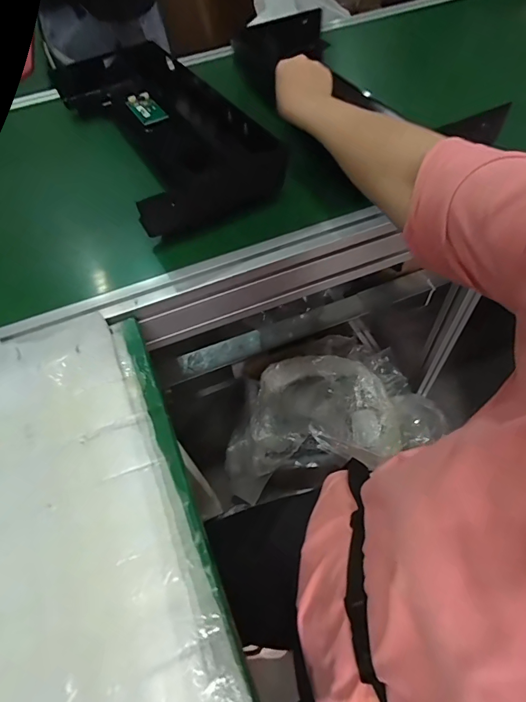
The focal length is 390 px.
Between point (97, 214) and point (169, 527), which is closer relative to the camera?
point (169, 527)

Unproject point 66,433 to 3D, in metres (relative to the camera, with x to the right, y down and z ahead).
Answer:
(-0.177, 0.075, 0.351)

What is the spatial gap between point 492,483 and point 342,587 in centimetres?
22.2

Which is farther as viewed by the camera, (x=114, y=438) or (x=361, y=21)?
(x=361, y=21)

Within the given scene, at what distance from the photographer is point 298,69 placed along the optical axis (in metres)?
0.50

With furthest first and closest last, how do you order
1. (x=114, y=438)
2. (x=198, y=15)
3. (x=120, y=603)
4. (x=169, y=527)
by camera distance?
(x=198, y=15) → (x=114, y=438) → (x=169, y=527) → (x=120, y=603)

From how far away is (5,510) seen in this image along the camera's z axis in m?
0.32

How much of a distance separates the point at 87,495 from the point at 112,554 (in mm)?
54

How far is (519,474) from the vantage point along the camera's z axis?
0.555 ft

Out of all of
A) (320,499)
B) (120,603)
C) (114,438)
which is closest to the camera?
(120,603)

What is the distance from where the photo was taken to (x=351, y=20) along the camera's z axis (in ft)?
3.25

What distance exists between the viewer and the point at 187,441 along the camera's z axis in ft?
3.44

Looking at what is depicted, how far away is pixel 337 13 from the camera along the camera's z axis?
1141 mm

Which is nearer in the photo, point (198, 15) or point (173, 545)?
point (173, 545)

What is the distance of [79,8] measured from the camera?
39.45 inches

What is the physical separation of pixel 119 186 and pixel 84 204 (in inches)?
4.17

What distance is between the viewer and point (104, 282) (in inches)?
44.45

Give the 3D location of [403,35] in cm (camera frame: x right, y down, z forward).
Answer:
(37.4, -83.8, 103.0)

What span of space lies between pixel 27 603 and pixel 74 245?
39.24 inches

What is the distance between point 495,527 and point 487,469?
0.03m

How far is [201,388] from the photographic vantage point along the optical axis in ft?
3.93

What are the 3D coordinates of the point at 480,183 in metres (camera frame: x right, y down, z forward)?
(0.141, -0.108, 0.251)

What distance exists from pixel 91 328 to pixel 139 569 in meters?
0.24
